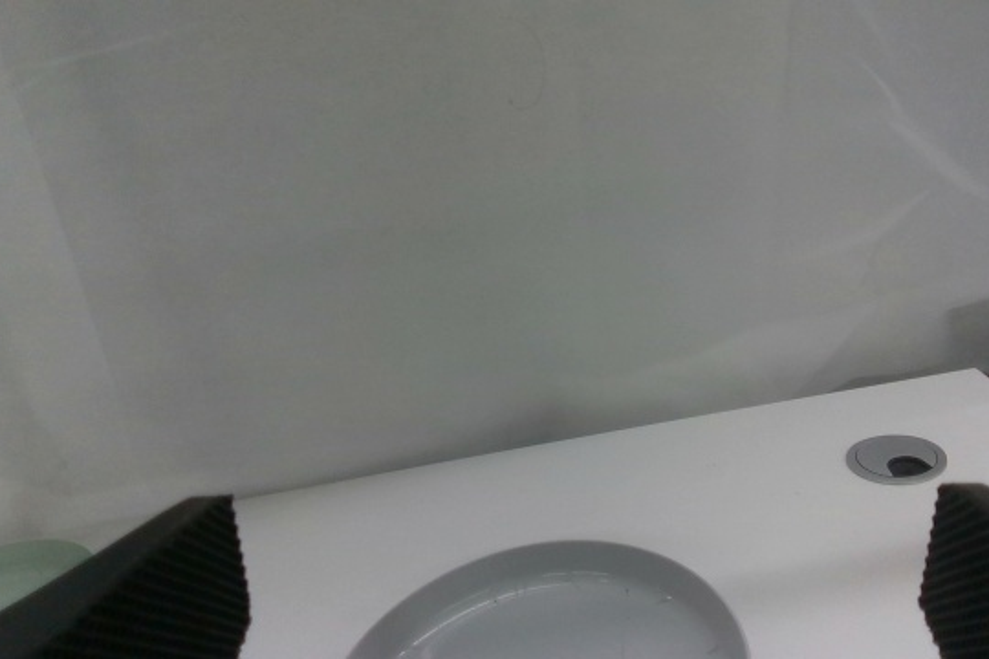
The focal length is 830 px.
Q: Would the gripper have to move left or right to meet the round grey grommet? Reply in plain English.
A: The answer is right.
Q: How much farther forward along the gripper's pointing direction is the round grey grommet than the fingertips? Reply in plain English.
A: Roughly 0.359 m ahead of the tips.
